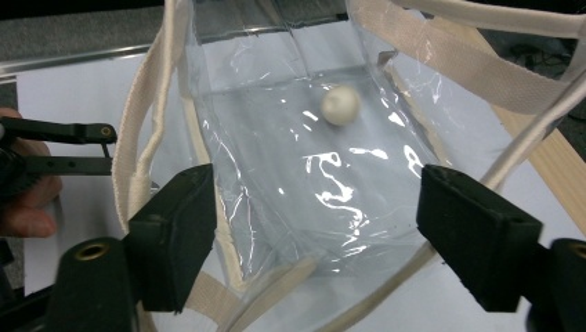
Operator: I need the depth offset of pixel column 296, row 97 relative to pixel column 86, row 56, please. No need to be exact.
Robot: -77cm.
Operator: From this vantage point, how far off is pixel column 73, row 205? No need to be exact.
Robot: 26cm.
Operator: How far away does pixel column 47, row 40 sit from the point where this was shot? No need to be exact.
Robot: 110cm.
